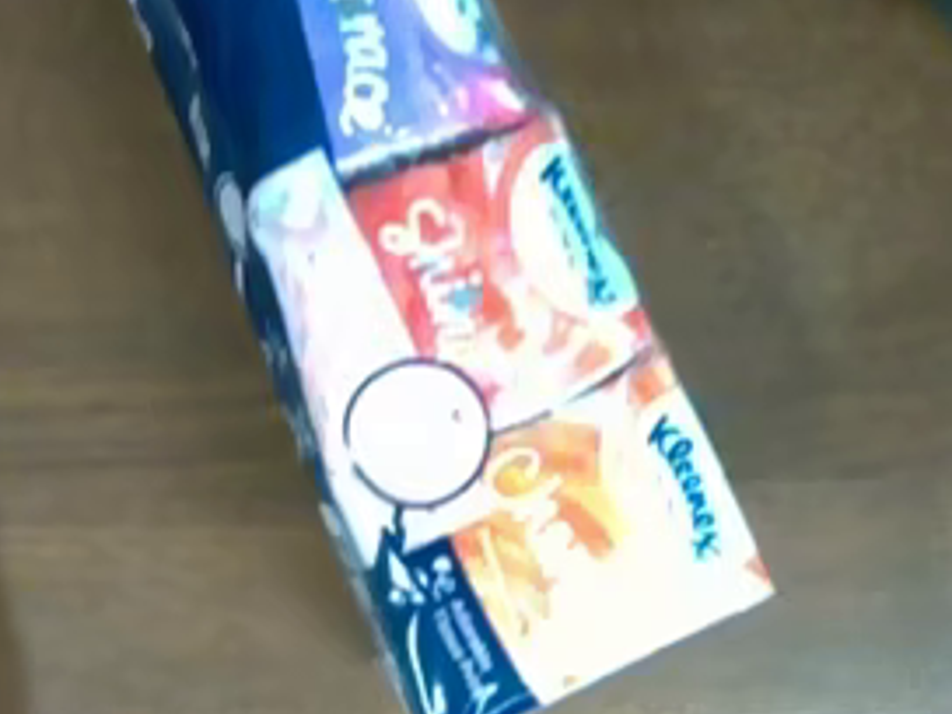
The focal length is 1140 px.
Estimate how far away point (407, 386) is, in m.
0.206
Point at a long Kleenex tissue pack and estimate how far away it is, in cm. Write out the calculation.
Position in the image: (526, 495)
Opposite edges: (205, 176), (509, 50)
Apparent size = √((509 - 205)² + (176 - 50)²) = 329 px
Actual size ≈ 6.6 cm
Distance = focal length · actual size / apparent size = 1140 · 6.6 / 329 = 22.9 cm
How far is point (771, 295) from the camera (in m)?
0.287
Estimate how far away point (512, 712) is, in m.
0.209
